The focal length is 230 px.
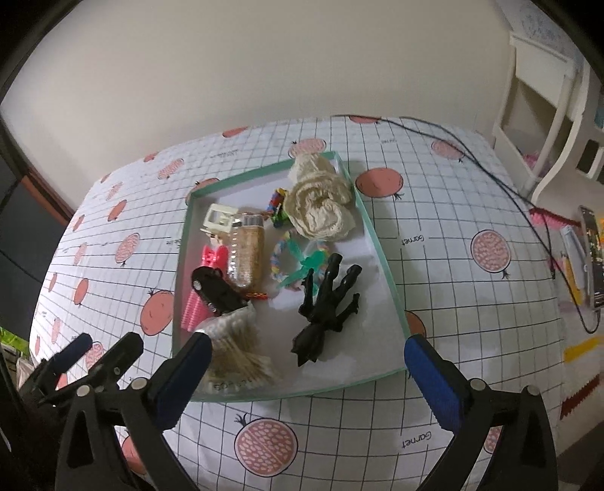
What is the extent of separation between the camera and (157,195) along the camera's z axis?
0.400 meters

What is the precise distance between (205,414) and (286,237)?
21.1cm

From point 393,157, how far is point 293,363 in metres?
0.324

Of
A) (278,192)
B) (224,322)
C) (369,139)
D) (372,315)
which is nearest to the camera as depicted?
(224,322)

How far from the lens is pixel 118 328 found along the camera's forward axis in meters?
0.261

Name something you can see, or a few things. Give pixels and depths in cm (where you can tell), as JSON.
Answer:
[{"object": "shallow green-rimmed tray", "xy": [382, 261], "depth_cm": 21.5}, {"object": "pink hair roller", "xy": [198, 306], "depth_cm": 21.6}, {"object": "black toy car", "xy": [214, 291], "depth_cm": 20.3}, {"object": "black cable", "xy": [529, 204]}]

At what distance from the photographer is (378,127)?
1.231 feet

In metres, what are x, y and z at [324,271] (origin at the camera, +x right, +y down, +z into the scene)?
(0.019, 0.009, 0.222)

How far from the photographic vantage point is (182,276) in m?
0.260

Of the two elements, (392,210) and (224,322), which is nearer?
(224,322)

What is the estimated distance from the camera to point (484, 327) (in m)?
0.174

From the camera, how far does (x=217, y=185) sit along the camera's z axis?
1.046ft

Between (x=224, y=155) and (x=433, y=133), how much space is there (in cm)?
41.7

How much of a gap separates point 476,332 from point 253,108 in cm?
55.0

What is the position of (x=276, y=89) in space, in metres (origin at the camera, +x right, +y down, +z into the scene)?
(-0.058, -0.357, 0.381)

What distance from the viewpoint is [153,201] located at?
39.3 cm

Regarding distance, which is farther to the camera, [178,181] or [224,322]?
[178,181]

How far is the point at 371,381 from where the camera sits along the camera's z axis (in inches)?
6.94
